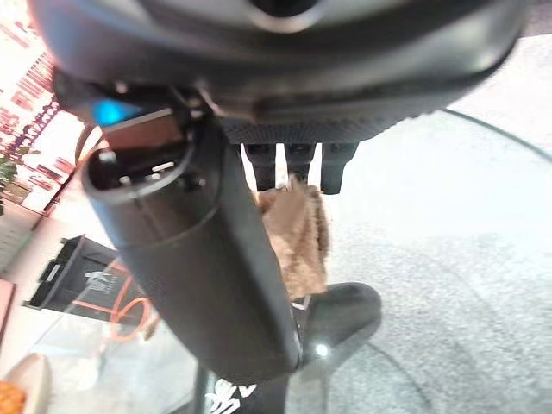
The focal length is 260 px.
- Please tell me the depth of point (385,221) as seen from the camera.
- Depth: 22.7 in.
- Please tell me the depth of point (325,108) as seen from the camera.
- Depth: 2.2 in.
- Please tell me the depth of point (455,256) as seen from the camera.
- Depth: 18.3 in.
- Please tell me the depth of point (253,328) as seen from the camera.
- Depth: 3.2 in.
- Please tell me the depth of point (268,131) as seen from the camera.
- Depth: 2.7 in.
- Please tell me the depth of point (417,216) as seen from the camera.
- Depth: 21.1 in.
